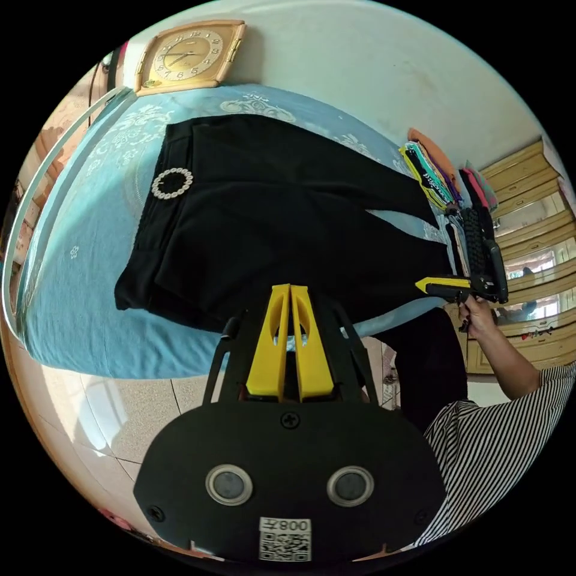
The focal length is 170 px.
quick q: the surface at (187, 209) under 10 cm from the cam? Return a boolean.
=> false
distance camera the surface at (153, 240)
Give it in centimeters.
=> 23.4 cm
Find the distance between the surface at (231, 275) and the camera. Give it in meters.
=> 0.292 m
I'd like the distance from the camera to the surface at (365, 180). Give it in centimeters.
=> 50.3 cm
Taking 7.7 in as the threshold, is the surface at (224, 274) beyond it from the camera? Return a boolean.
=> true
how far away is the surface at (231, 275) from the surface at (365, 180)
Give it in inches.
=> 22.7 in
